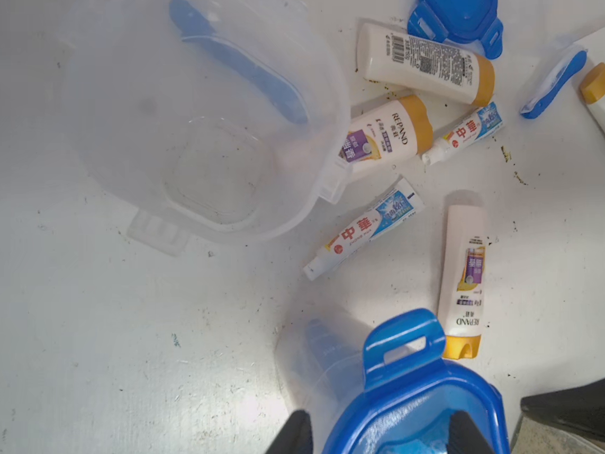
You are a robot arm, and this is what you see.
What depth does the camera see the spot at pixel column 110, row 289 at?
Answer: 24.1 cm
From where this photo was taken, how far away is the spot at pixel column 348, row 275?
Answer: 27.7 cm
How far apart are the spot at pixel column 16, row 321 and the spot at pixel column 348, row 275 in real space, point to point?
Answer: 20.0 cm
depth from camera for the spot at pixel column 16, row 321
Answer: 23.1 cm
